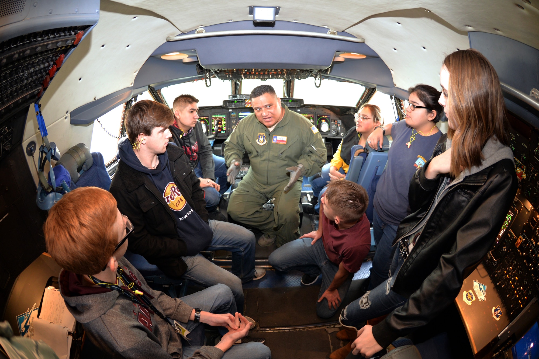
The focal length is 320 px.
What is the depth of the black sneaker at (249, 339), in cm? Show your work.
Opposite edges: (234, 342), (264, 341)
Actual size across the view: about 22.2 cm
Size in pixels = sqrt((264 - 234)^2 + (342 - 341)^2) = 30 px
Depth = focal length * actual size / size in pixels = 320 * 22.2 / 30 = 236.8 cm
